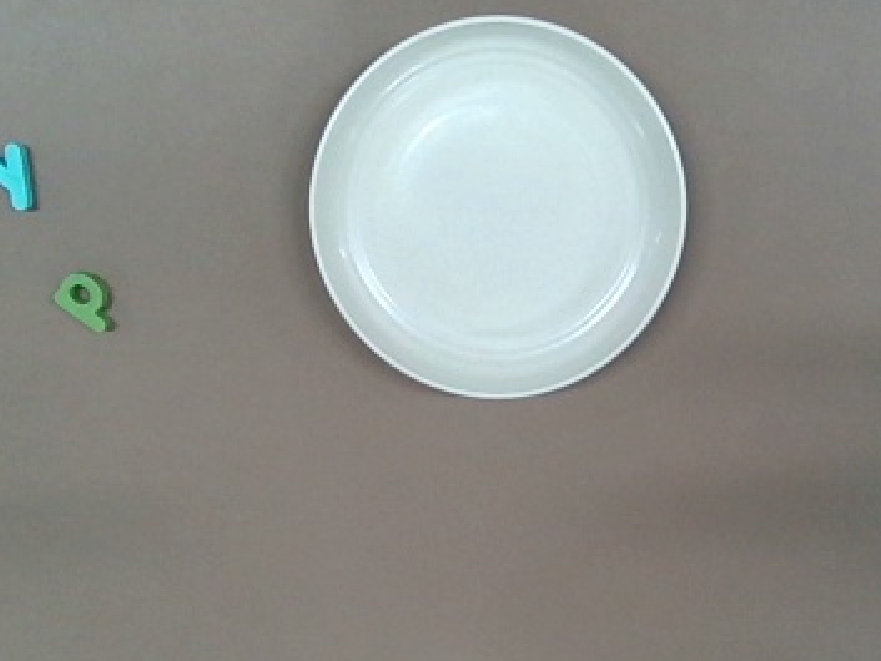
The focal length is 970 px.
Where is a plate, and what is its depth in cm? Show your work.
Position in the image: (495, 180)
Edges: (497, 18), (497, 397)
Size in the image = 397 - 18 = 379 px
Actual size ≈ 19.8 cm
Distance = focal length × actual size / size in the image = 970 × 19.8 / 379 = 50.7 cm
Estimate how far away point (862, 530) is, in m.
0.587
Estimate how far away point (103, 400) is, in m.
0.560
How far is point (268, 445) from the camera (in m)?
0.569
